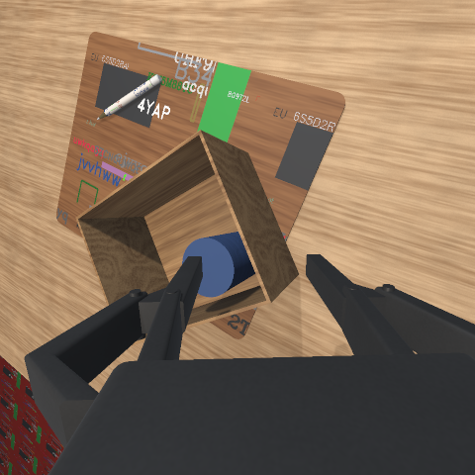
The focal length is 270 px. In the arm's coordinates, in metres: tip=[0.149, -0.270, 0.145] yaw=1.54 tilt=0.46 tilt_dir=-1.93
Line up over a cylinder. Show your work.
Cylinder: pixel (221, 262)
Where the gripper would land: (294, 244)
Gap right in the picture ≈ -0.038 m
Gap up in the picture ≈ -0.005 m
Picture right, in the arm's axes = (cos(yaw), sin(yaw)) = (cos(1.54), sin(1.54)) = (0.031, 1.000)
Picture up, in the arm's axes = (-sin(yaw), cos(yaw)) = (-1.000, 0.031)
Move = gap right × picture right + gap up × picture up = -0.038 × (0.031, 1.000) + (-0.005) × (-1.000, 0.031) = (0.004, -0.038) m
Goal = tip + move = (0.149, -0.270) + (0.004, -0.038) = (0.153, -0.308) m
Distance to move = √(0.004² + (-0.038)²) = 0.038 m
Already lined up (within 0.02 m)? 0.038 ≥ 0.02, so no
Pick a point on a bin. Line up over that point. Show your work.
Bin: pixel (180, 214)
Where the gripper would land: (294, 244)
Gap right in the picture ≈ -0.135 m
Gap up in the picture ≈ 0.032 m
Picture right, in the arm's axes = (cos(yaw), sin(yaw)) = (cos(1.54), sin(1.54)) = (0.031, 1.000)
Picture up, in the arm's axes = (-sin(yaw), cos(yaw)) = (-1.000, 0.031)
Move = gap right × picture right + gap up × picture up = -0.135 × (0.031, 1.000) + 0.032 × (-1.000, 0.031) = (-0.036, -0.134) m
Goal = tip + move = (0.149, -0.270) + (-0.036, -0.134) = (0.113, -0.404) m
Distance to move = √((-0.036)² + (-0.134)²) = 0.139 m
Already lined up (within 0.02 m)? 0.139 ≥ 0.02, so no
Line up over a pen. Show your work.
Pen: pixel (132, 96)
Where the gripper would land: (294, 244)
Gap right in the picture ≈ -0.195 m
Gap up in the picture ≈ 0.174 m
Picture right, in the arm's axes = (cos(yaw), sin(yaw)) = (cos(1.54), sin(1.54)) = (0.031, 1.000)
Picture up, in the arm's axes = (-sin(yaw), cos(yaw)) = (-1.000, 0.031)
Move = gap right × picture right + gap up × picture up = -0.195 × (0.031, 1.000) + 0.174 × (-1.000, 0.031) = (-0.180, -0.190) m
Goal = tip + move = (0.149, -0.270) + (-0.180, -0.190) = (-0.031, -0.460) m
Distance to move = √((-0.180)² + (-0.190)²) = 0.262 m
Already lined up (within 0.02 m)? 0.262 ≥ 0.02, so no
